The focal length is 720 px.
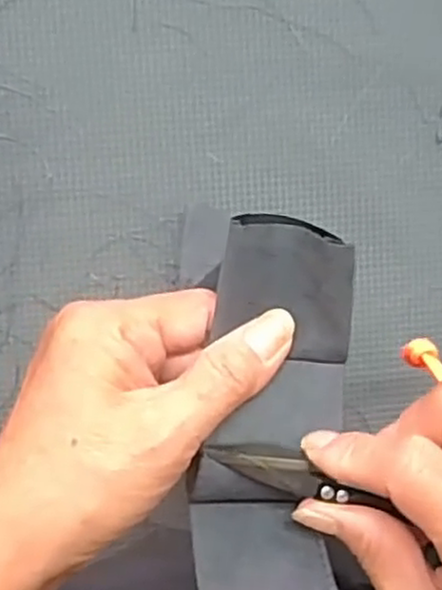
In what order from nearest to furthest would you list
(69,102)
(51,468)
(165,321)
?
(51,468) < (165,321) < (69,102)

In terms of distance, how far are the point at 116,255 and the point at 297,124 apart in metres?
0.10

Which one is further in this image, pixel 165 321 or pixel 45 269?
pixel 45 269

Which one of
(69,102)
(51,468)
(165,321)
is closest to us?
(51,468)

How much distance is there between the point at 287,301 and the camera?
0.23m

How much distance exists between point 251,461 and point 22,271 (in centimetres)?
15.2

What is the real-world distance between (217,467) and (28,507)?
57 millimetres

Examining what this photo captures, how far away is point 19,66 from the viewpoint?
31.9 cm

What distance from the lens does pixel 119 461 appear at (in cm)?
19.9

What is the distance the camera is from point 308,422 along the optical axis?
0.753 ft

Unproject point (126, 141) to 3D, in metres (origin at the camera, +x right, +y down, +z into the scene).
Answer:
(-0.042, -0.068, 0.323)

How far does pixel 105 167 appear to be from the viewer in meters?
0.32

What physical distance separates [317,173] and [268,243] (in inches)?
4.79

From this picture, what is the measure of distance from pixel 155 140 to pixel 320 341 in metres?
0.14

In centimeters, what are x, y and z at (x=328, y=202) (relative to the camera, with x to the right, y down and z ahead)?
(5.1, -4.3, 33.5)

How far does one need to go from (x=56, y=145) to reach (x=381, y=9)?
0.16 metres

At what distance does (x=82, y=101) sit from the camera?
321mm

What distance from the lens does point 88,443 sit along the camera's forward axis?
0.656ft

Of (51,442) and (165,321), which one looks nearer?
(51,442)

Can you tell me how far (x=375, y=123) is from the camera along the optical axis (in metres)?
0.33

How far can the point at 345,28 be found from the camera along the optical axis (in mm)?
326

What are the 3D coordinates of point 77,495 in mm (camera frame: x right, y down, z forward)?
(-39, 54, 199)
